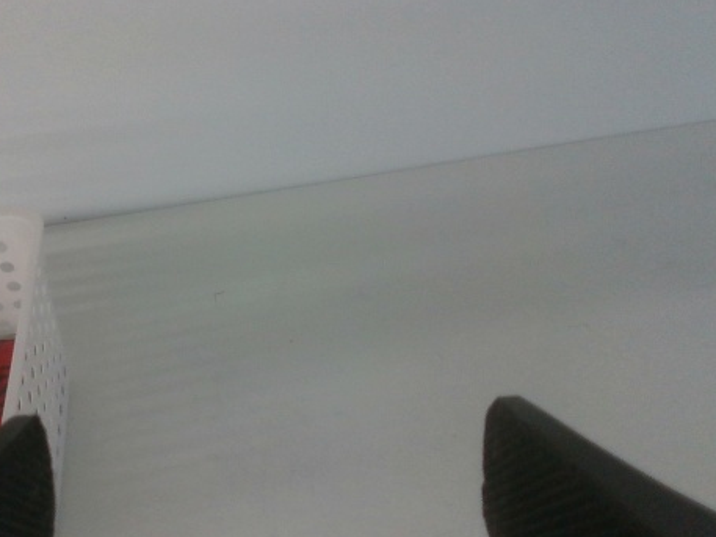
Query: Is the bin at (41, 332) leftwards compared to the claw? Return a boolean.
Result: True
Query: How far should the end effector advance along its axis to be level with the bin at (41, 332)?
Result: 25.1 centimetres.
